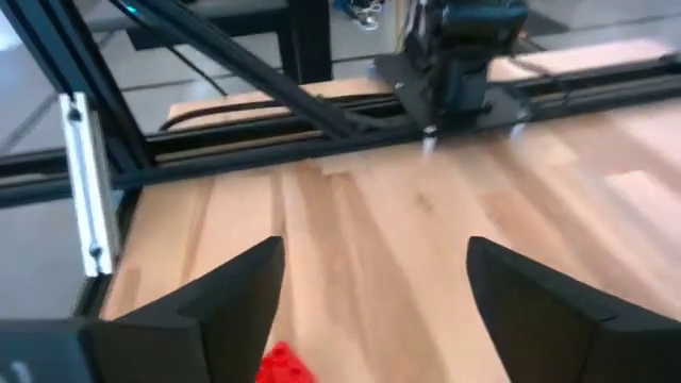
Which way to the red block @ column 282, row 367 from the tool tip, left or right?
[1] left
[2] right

[1] left

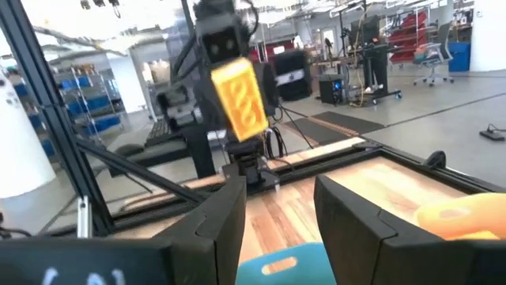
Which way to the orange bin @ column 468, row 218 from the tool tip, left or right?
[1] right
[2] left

[1] right

